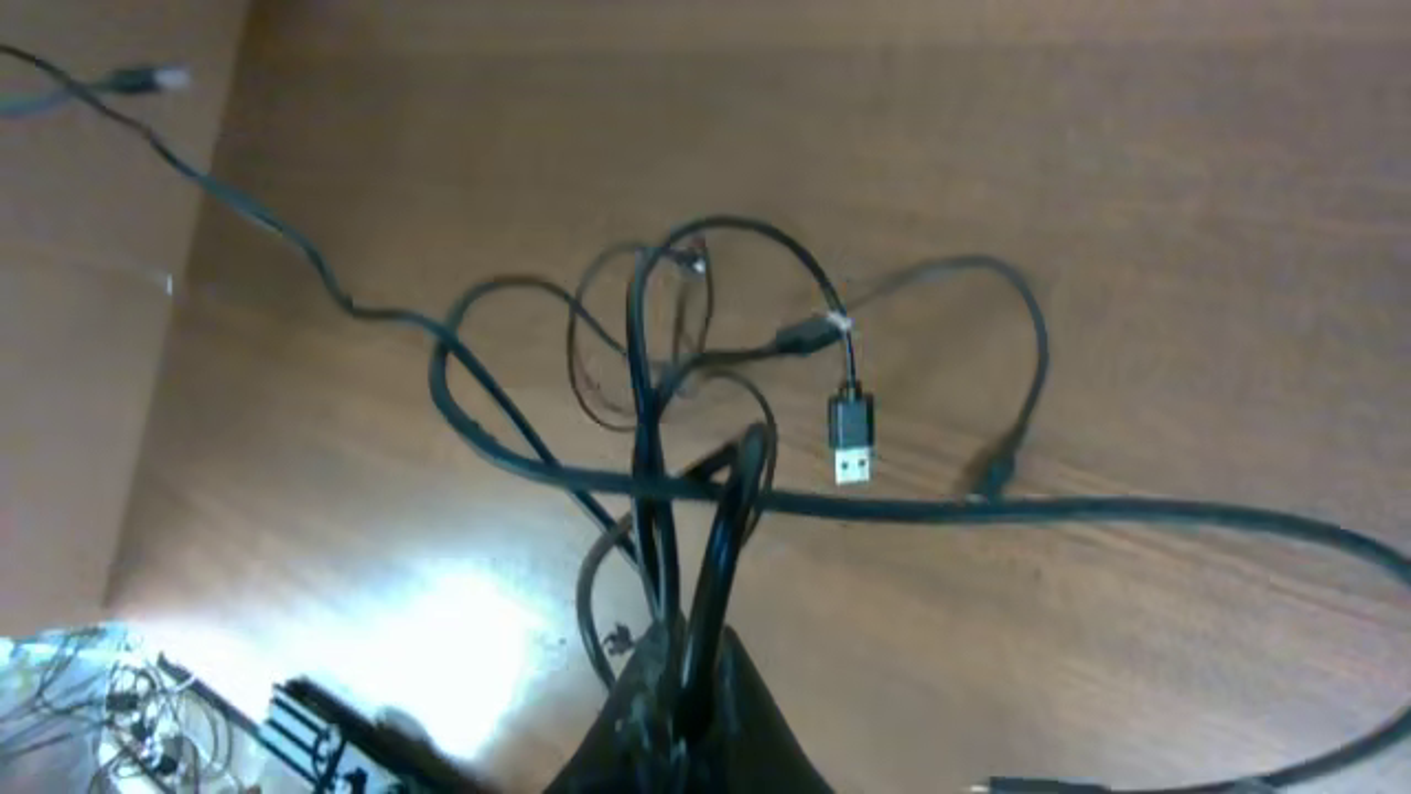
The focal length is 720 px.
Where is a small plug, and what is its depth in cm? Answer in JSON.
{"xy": [849, 404], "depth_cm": 43.6}
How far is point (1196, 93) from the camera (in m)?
0.38
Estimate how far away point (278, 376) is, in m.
0.71
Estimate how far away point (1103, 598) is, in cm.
36.9
